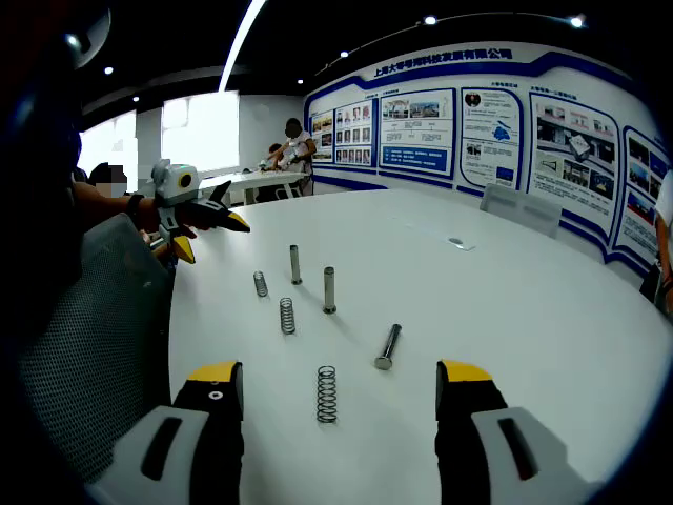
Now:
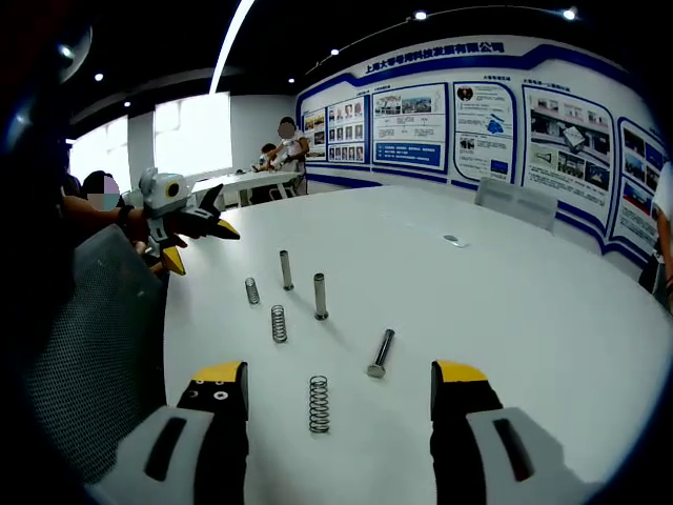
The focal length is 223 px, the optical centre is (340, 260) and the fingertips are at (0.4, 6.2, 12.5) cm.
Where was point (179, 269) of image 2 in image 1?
[189, 258]
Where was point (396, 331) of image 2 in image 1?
[402, 326]
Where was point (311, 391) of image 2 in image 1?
[319, 381]
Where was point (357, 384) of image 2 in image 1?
[363, 376]
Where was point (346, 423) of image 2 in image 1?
[353, 415]
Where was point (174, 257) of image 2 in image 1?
[184, 245]
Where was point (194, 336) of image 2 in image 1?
[199, 328]
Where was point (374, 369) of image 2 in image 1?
[382, 361]
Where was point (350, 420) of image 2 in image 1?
[357, 412]
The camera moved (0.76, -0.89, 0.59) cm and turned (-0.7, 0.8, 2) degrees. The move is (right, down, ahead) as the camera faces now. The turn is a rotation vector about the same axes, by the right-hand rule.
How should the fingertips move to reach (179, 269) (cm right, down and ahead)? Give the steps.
In image 1: (189, 258)
Lens distortion: too large to triangulate
Estimated depth ≈ 22.9 cm
Right of the camera ≈ -20.5 cm
Down from the camera ≈ 1.2 cm
From the fingertips = (right, down, depth) - fingertips = (-20.5, 1.2, 22.9) - (0.4, 6.2, 12.5) = (-20.9, -5.0, 10.4) cm
Is that point where the fingertips would close? no
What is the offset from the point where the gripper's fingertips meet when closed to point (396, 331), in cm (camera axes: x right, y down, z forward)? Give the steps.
In image 1: (402, 326)
Lens distortion: small
Without the rotation = (402, 326) rotated by (0.7, -0.8, -2) degrees = (401, 321)
Shift in y = 321 - 331 = -10 px
Pixels from centre = 321 - 260 = 61 px
Depth = (focal length × move down - pixels from centre × move ahead) / shift = (223 × (-0.89) - 61 × 0.59) / (-10) = (-198.47 - 35.99) / (-10) = -234.46 / (-10) = 23.4 cm
Right of the camera ≈ 6.3 cm
Down from the camera ≈ 7.9 cm
From the fingertips = (right, down, depth) - fingertips = (6.3, 7.9, 23.4) - (0.4, 6.2, 12.5) = (5.9, 1.7, 10.9) cm
Is that point where the fingertips would close? no
